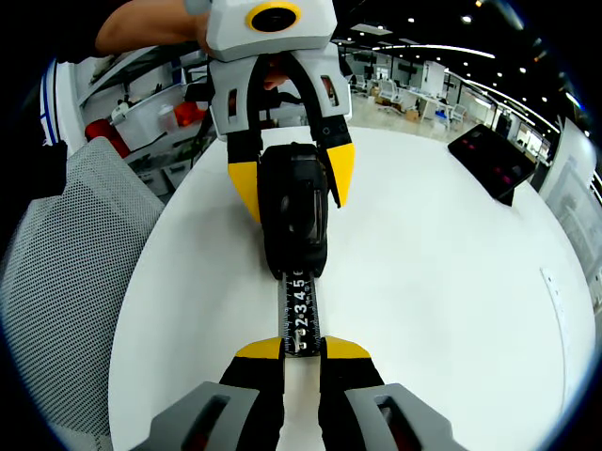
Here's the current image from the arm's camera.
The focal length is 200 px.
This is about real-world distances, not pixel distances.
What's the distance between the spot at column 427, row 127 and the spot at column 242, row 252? ~3961 mm
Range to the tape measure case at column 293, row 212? ~119 mm
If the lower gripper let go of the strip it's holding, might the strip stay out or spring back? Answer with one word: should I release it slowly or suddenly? Slowly
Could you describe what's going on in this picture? Two grippers with yellow-tipped fingers are working over a white table, one holding a black tape measure and the other gripping the end of its pulled-out strip. A grey mesh chair is on the left, and an office-like room with desks and ceiling lights is in the background.
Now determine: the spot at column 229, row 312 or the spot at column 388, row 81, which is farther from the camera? the spot at column 388, row 81
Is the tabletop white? Yes, it's white.
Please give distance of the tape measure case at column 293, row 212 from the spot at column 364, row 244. ~91 mm
